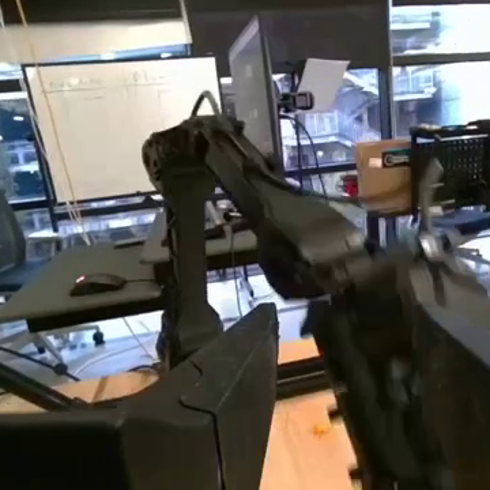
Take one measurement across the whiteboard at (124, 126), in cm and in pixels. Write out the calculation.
Physical size ≈ 86.7 cm
Opposite edges: (121, 61), (129, 193)
Apparent size = √((129 − 121)² + (193 − 61)²) = 132 px
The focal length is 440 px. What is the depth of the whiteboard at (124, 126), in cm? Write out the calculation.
Depth = focal length × physical size / apparent size = 440 × 86.7 / 132 = 289.0 cm
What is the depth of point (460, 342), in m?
0.08
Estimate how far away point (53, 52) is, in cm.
303.5
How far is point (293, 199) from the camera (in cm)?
36.3
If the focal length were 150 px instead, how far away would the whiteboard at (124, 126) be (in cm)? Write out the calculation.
Depth = focal length × physical size / apparent size = 150 × 86.7 / 132 = 98.5 cm
